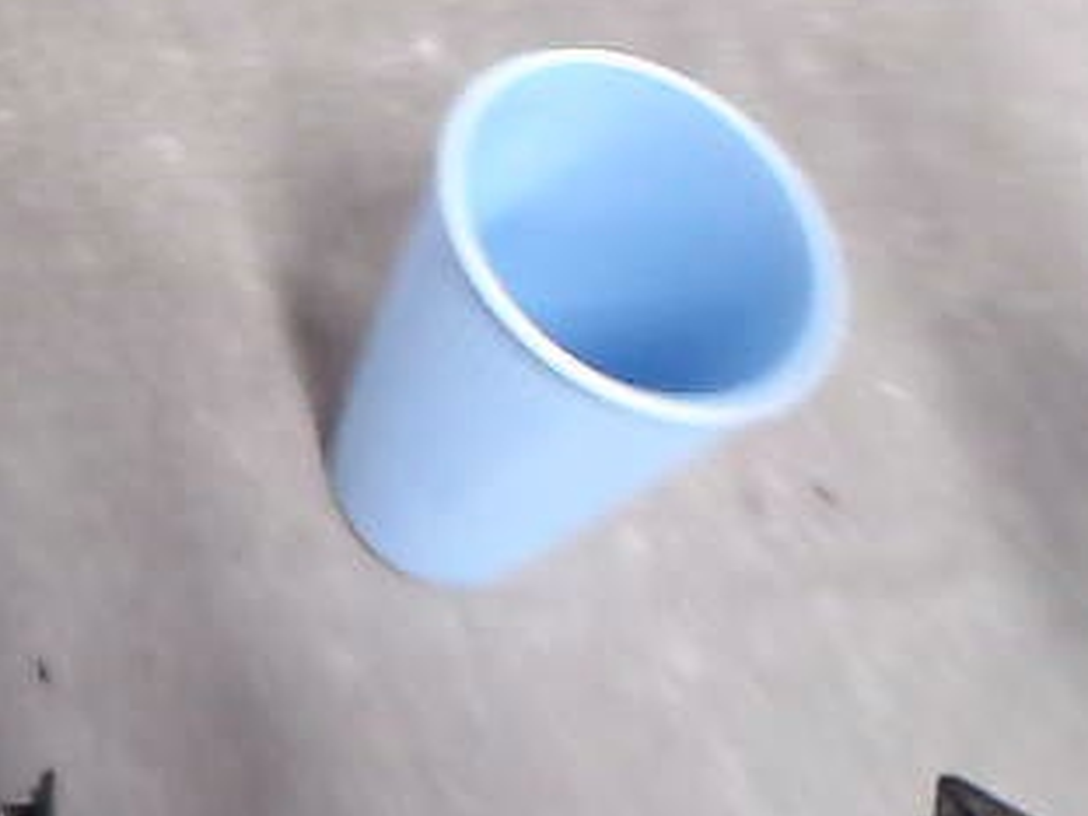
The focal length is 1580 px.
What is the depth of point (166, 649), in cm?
31.3
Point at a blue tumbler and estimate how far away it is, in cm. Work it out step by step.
Pixel: (617, 288)
Edge pixels: (343, 414), (782, 152)
Apparent span = √((782 - 343)² + (414 - 152)²) = 511 px
Real span ≈ 9.7 cm
Depth = focal length · real span / apparent span = 1580 · 9.7 / 511 = 30.0 cm
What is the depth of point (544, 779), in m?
0.328
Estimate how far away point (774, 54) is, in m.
0.472
